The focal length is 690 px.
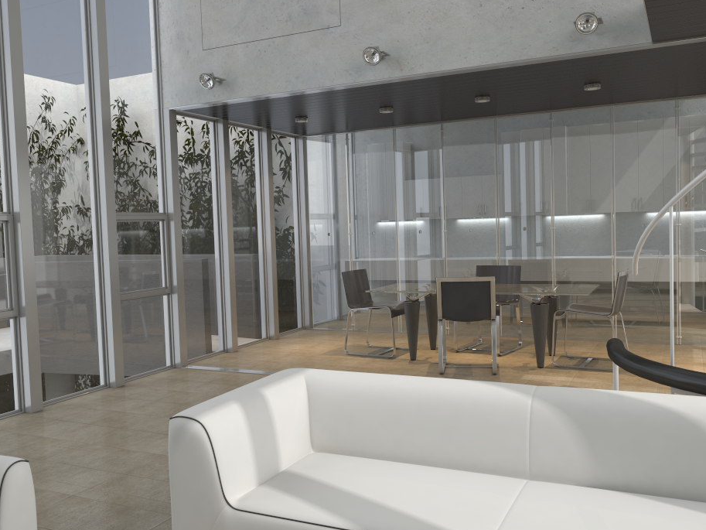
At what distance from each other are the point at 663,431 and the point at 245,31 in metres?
5.37

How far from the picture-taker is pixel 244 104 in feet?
22.9

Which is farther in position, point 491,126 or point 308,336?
point 308,336

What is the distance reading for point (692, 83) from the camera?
21.8 ft

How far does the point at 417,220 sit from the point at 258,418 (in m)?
6.17

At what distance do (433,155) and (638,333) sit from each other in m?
3.22

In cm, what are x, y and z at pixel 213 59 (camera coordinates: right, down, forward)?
(-138, -203, 675)

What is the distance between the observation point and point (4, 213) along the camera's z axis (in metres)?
5.45

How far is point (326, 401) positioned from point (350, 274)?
15.1 ft

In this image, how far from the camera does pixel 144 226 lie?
686 centimetres

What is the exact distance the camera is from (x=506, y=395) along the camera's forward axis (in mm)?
2903

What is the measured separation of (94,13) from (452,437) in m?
5.21

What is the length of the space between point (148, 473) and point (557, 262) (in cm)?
556

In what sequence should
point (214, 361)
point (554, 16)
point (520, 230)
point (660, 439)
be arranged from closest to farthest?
point (660, 439)
point (554, 16)
point (214, 361)
point (520, 230)

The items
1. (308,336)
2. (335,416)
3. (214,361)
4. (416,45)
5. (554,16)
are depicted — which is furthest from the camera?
(308,336)

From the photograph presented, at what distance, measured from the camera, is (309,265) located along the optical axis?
964 cm

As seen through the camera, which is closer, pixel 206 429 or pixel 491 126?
pixel 206 429

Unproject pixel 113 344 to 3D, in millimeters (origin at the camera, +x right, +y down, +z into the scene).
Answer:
(-2218, 737, 6337)

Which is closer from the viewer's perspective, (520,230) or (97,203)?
(97,203)

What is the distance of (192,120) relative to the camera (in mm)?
7539

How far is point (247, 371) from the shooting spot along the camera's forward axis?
6882 mm

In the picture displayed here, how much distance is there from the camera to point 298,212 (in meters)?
9.58

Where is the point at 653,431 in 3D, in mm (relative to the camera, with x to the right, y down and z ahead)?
(1141, 631, 2608)
